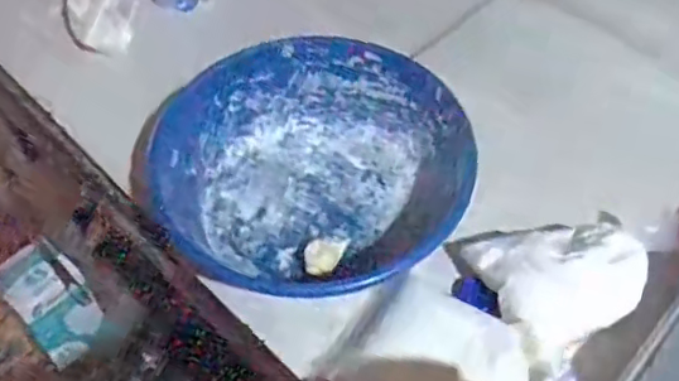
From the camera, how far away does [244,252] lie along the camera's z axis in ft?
2.01

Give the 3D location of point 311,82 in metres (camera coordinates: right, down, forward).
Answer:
(-0.027, -0.102, 0.676)

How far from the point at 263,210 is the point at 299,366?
0.503 feet

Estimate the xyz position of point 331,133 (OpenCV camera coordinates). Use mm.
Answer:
(-8, -55, 688)

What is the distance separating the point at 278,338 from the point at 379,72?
0.26 meters

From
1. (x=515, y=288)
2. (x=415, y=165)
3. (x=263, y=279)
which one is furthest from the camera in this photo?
(x=415, y=165)

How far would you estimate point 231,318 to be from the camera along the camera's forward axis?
576 mm

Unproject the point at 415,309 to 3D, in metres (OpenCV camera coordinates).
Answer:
(0.061, 0.095, 0.570)

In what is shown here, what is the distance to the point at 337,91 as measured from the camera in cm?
67.8

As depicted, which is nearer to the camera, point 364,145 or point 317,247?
point 317,247

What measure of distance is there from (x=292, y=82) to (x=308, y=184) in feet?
0.33

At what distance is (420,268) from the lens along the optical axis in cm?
59.4

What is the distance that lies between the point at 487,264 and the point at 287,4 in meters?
0.43

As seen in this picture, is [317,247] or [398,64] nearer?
[317,247]

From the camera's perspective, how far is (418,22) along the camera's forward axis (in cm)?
86.5

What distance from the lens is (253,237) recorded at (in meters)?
0.62

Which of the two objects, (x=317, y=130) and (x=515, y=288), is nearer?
(x=515, y=288)

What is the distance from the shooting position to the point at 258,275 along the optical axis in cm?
59.9

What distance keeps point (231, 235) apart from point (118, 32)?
0.30 meters

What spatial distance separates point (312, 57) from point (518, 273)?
27.4 centimetres

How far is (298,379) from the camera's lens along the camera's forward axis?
54.0 centimetres

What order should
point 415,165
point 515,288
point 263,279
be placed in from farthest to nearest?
1. point 415,165
2. point 263,279
3. point 515,288

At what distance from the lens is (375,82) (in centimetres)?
66.7
